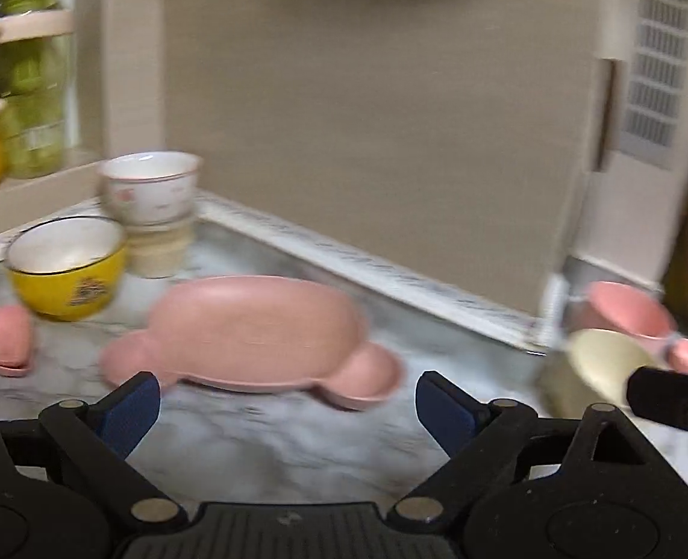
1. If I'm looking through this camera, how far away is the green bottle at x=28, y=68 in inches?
Roughly 14.0 inches
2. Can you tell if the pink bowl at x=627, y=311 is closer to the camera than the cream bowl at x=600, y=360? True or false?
False
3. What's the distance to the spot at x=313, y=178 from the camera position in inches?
Roughly 17.1 inches
